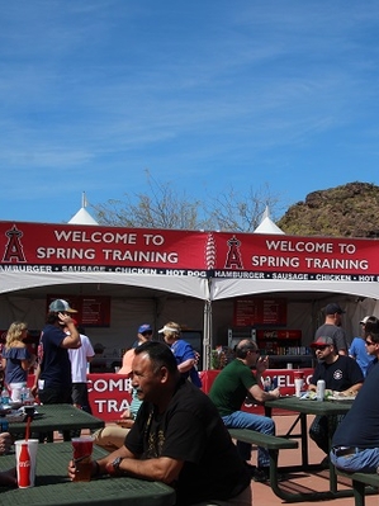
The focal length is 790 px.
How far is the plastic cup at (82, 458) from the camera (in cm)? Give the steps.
Opposite edges: (83, 435), (83, 481)
Actual size ≈ 20.8 cm
Apparent size = 481 − 435 = 46 px
Depth = focal length × actual size ÷ apparent size = 790 × 20.8 ÷ 46 = 357.2 cm
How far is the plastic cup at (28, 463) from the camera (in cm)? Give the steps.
Opposite edges: (26, 439), (26, 487)
Actual size ≈ 21.6 cm
Apparent size = 487 − 439 = 48 px
Depth = focal length × actual size ÷ apparent size = 790 × 21.6 ÷ 48 = 355.5 cm
